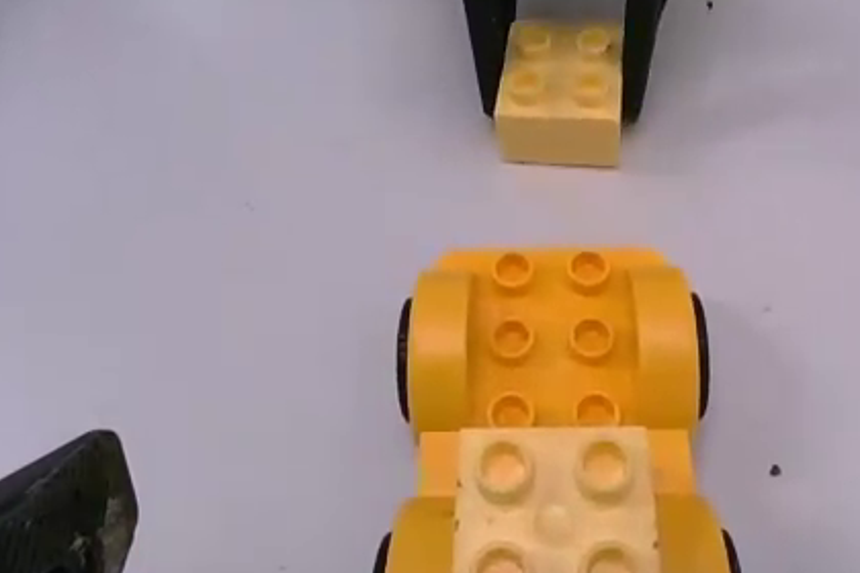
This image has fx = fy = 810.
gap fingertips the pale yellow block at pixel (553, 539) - 0.033 m
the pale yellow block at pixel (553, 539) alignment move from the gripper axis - 0.005 m to the right, then 0.029 m down
